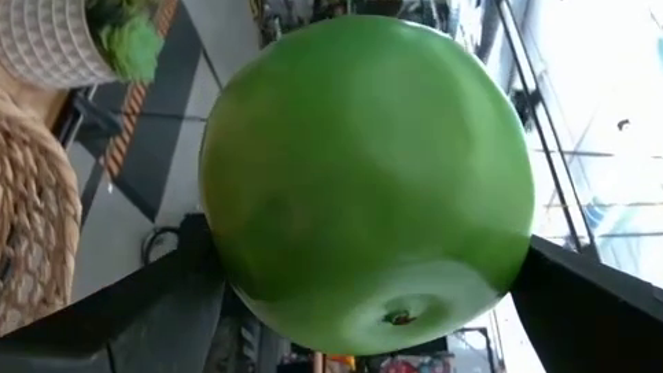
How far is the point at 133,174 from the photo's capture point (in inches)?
88.64

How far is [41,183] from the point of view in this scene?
1.060 ft

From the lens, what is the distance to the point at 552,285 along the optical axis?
0.089m

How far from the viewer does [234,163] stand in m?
0.084

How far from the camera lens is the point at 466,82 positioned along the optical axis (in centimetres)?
8.3

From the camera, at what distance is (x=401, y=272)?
0.081 meters

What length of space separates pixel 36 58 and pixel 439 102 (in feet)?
1.914

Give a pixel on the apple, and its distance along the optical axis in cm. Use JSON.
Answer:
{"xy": [367, 181], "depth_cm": 7.7}

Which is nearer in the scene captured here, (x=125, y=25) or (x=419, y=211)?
(x=419, y=211)

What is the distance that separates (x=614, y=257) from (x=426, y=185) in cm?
342.0

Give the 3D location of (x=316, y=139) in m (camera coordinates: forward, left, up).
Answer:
(0.078, 0.003, 0.008)

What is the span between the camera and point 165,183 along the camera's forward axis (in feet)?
8.413

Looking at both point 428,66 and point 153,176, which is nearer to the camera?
point 428,66

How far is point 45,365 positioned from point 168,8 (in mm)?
3037

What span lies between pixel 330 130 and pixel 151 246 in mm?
2518

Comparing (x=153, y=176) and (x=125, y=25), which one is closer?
(x=125, y=25)

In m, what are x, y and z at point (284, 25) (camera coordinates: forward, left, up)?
(5.047, 0.535, 1.851)

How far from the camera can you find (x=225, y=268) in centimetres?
9.7
